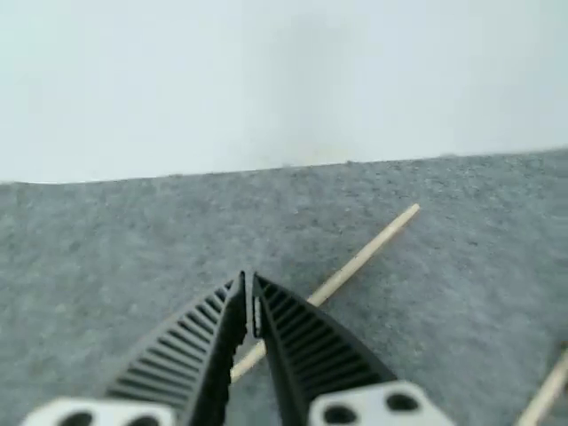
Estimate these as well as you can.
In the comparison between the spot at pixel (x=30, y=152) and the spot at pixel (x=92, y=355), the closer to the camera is the spot at pixel (x=92, y=355).
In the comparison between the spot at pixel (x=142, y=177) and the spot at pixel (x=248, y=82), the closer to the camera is the spot at pixel (x=248, y=82).
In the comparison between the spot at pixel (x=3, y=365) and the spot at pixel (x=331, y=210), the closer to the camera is the spot at pixel (x=3, y=365).
